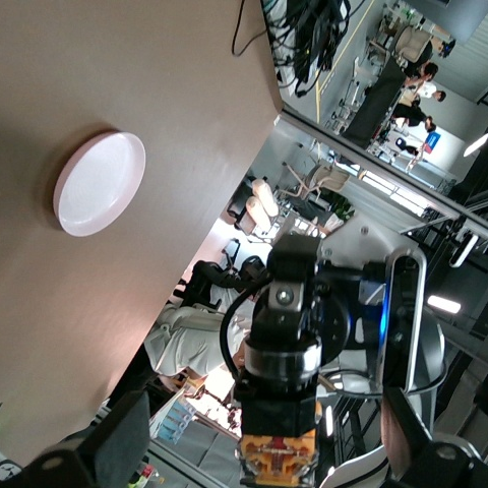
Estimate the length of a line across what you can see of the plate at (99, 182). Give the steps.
Physical size: about 18.0 cm
Edge pixels: (65, 231), (130, 134)
Size in the image = sqrt((130 - 65)^2 + (231 - 134)^2) = 117 px
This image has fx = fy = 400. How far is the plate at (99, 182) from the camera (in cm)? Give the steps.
Depth = focal length * physical size / size in the image = 400 * 18.0 / 117 = 61.5 cm
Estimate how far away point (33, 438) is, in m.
0.956
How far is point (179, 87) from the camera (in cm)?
69.8
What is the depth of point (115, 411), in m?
0.131
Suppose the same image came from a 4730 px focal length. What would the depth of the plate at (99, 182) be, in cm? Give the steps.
Depth = focal length * physical size / size in the image = 4730 * 18.0 / 117 = 727.7 cm
